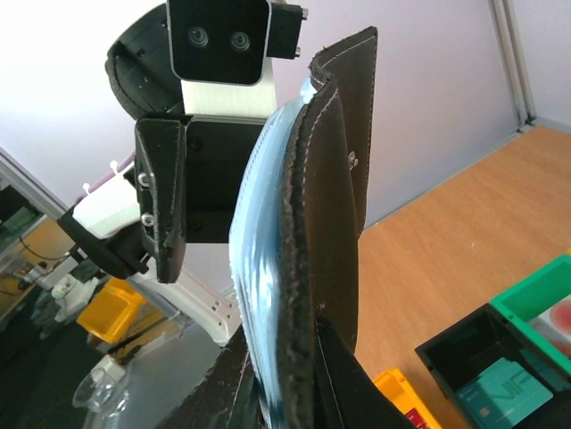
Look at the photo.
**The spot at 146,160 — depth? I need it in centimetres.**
14.5

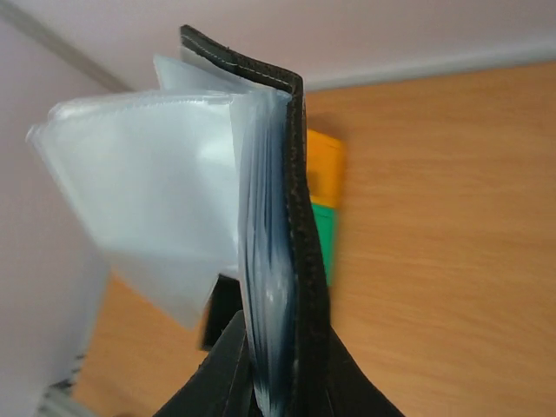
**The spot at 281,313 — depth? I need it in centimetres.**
6.2

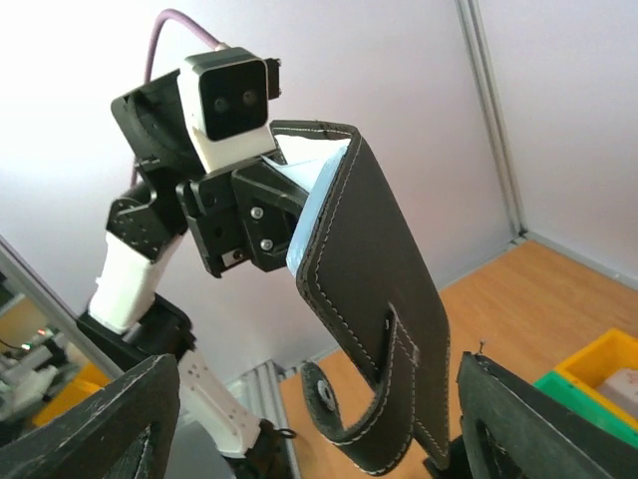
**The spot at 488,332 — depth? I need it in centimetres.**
78.3

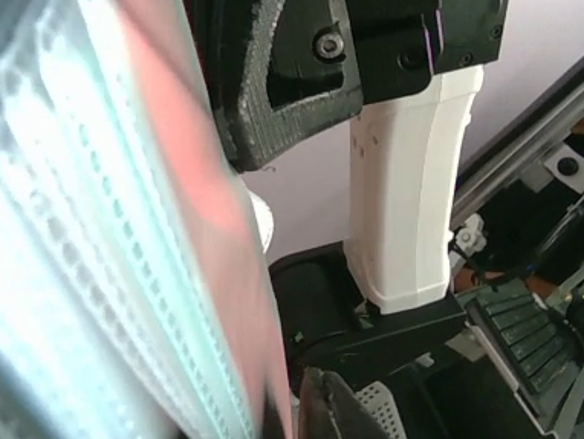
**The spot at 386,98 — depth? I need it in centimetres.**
18.1

